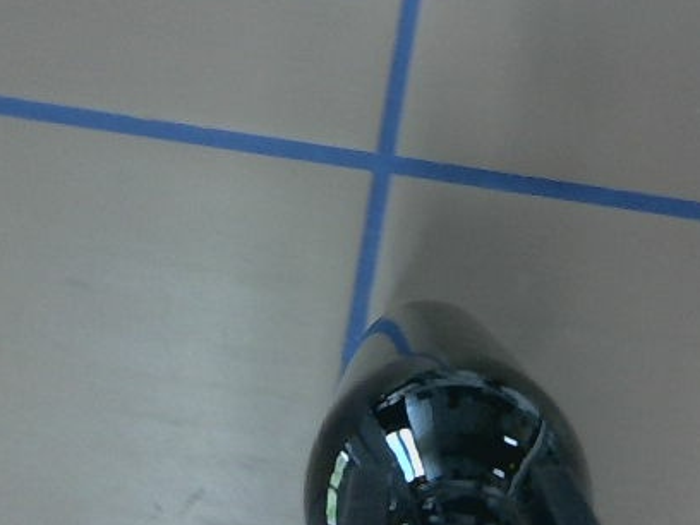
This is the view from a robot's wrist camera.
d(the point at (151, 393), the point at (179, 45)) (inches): 7.1
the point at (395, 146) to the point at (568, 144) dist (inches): 3.6
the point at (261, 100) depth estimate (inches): 16.3
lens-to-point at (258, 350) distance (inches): 16.5
